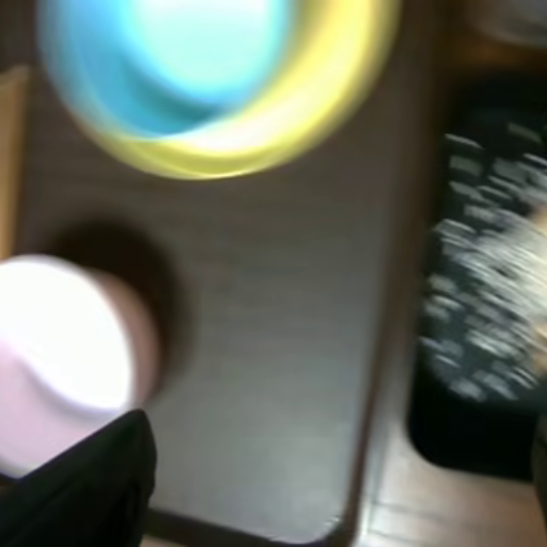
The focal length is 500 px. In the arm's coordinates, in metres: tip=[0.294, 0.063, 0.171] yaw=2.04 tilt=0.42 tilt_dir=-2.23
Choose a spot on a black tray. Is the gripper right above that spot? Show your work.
Black tray: pixel (521, 411)
Going straight down, the gripper lands at: (396, 319)
Gap right in the picture ≈ 0.067 m
Gap up in the picture ≈ -0.047 m
Picture right, in the arm's axes = (cos(yaw), sin(yaw)) = (cos(2.04), sin(2.04)) = (-0.452, 0.892)
Picture up, in the arm's axes = (-sin(yaw), cos(yaw)) = (-0.892, -0.452)
Move = gap right · picture right + gap up · picture up = 0.067 · (-0.452, 0.892) + (-0.047) · (-0.892, -0.452) = (0.012, 0.081) m
Goal = tip + move = (0.294, 0.063) + (0.012, 0.081) = (0.306, 0.144) m
Distance to move = √(0.012² + 0.081²) = 0.082 m
Lined up (within 0.02 m)? 0.082 ≥ 0.02, so no
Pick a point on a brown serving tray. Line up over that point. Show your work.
Brown serving tray: pixel (295, 306)
Going straight down, the gripper lands at: (396, 319)
Gap right in the picture ≈ -0.058 m
Gap up in the picture ≈ 0.006 m
Picture right, in the arm's axes = (cos(yaw), sin(yaw)) = (cos(2.04), sin(2.04)) = (-0.452, 0.892)
Picture up, in the arm's axes = (-sin(yaw), cos(yaw)) = (-0.892, -0.452)
Move = gap right · picture right + gap up · picture up = -0.058 · (-0.452, 0.892) + 0.006 · (-0.892, -0.452) = (0.021, -0.054) m
Goal = tip + move = (0.294, 0.063) + (0.021, -0.054) = (0.315, 0.009) m
Distance to move = √(0.021² + (-0.054)²) = 0.058 m
Lined up before the move (within 0.02 m)? 0.058 ≥ 0.02, so no
